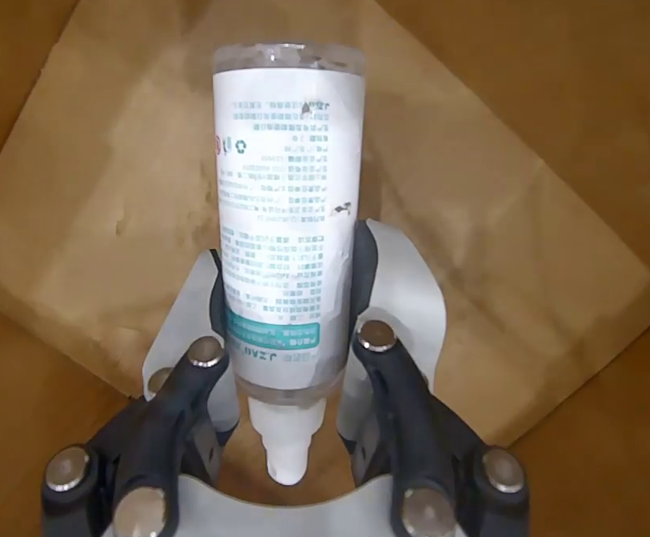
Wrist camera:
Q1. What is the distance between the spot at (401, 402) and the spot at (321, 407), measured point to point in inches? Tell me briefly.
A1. Roughly 2.0 in in a straight line.

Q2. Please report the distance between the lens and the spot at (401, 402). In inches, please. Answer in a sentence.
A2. Its depth is about 3.1 in.

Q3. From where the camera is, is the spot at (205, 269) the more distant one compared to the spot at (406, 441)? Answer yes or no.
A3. yes

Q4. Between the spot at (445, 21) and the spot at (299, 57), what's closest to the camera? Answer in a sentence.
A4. The spot at (299, 57) is in front.

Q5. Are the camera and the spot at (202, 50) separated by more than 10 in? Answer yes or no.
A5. no

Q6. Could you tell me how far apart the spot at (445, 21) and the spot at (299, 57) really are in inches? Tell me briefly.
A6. Roughly 2.9 in.

